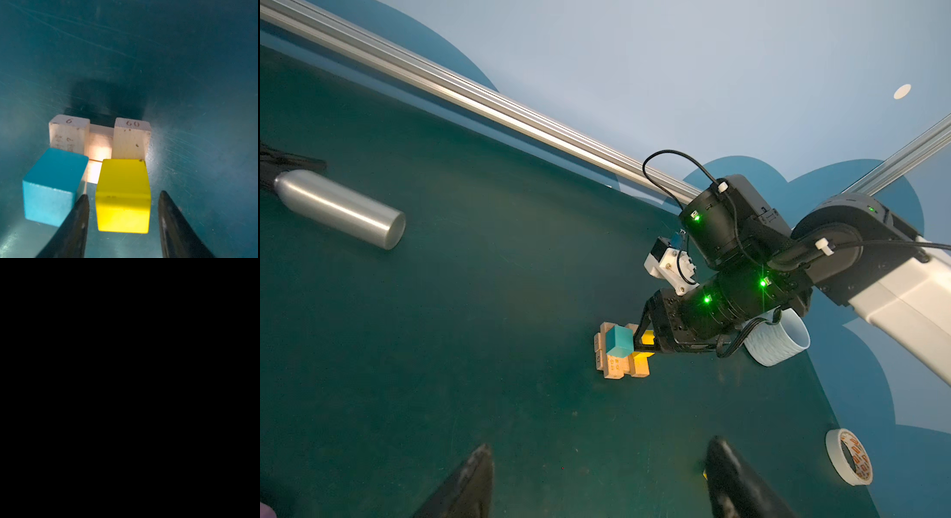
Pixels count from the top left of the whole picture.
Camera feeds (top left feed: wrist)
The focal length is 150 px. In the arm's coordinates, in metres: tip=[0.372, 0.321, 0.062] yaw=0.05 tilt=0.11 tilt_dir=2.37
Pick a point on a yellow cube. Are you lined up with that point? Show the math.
Yellow cube: at (123, 208)
Where the gripper would land: (118, 201)
Offset right in the picture: about 0.005 m
Offset up in the picture: about 0.011 m (measured in the arm's xy plane; from this camera angle, the point appears below the landing spot)
Picture right, in the arm's axes = (cos(yaw), sin(yaw)) = (cos(0.05), sin(0.05)) = (0.999, 0.050)
Picture up, in the arm's axes = (-sin(yaw), cos(yaw)) = (-0.050, 0.999)
Move = offset right * picture right + offset up * picture up = 0.005 * (0.999, 0.050) + 0.011 * (-0.050, 0.999) = (0.004, 0.011) m
Goal = tip + move = (0.372, 0.321) + (0.004, 0.011) = (0.376, 0.332) m
Distance to move = sqrt(0.004^2 + 0.011^2) = 0.012 m
Lined up (within 0.02 m)? 0.012 < 0.02, so yes
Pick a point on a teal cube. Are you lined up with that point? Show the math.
Teal cube: at (55, 185)
Where the gripper would land: (118, 201)
Offset right in the picture: about -0.033 m
Offset up in the picture: about 0.021 m
Picture right, in the arm's axes = (cos(yaw), sin(yaw)) = (cos(0.05), sin(0.05)) = (0.999, 0.050)
Picture up, in the arm's axes = (-sin(yaw), cos(yaw)) = (-0.050, 0.999)
Move = offset right * picture right + offset up * picture up = -0.033 * (0.999, 0.050) + 0.021 * (-0.050, 0.999) = (-0.034, 0.019) m
Goal = tip + move = (0.372, 0.321) + (-0.034, 0.019) = (0.338, 0.340) m
Distance to move = sqrt((-0.034)^2 + 0.019^2) = 0.039 m
Lined up (within 0.02 m)? 0.039 >= 0.02, so no
